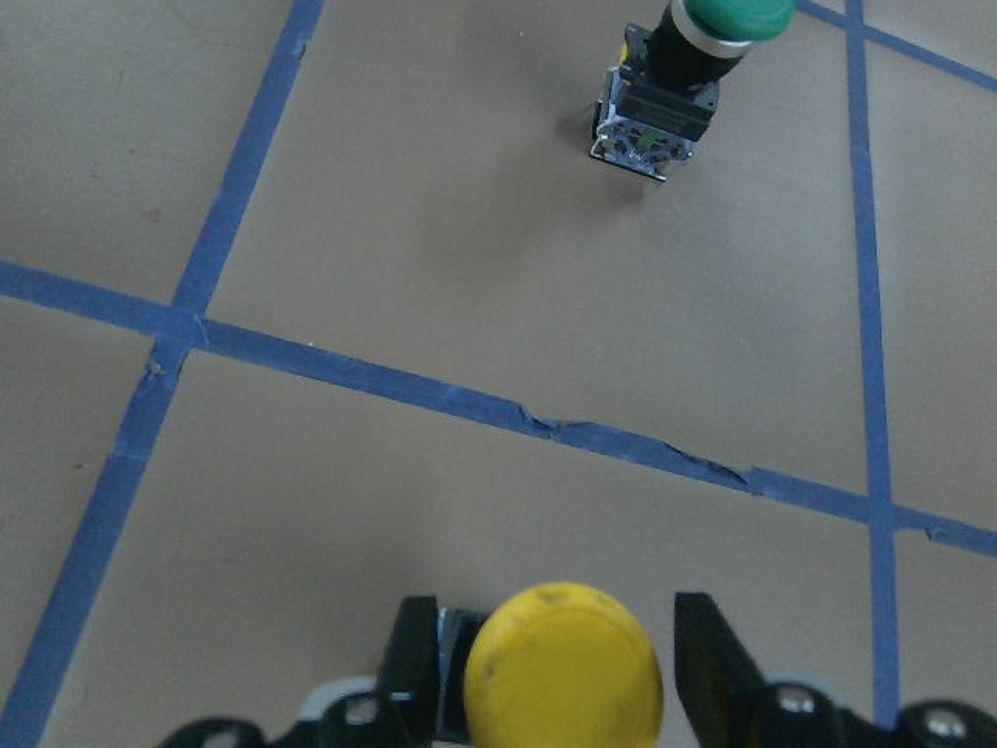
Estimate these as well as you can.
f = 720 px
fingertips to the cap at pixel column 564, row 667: 2.2 centimeters
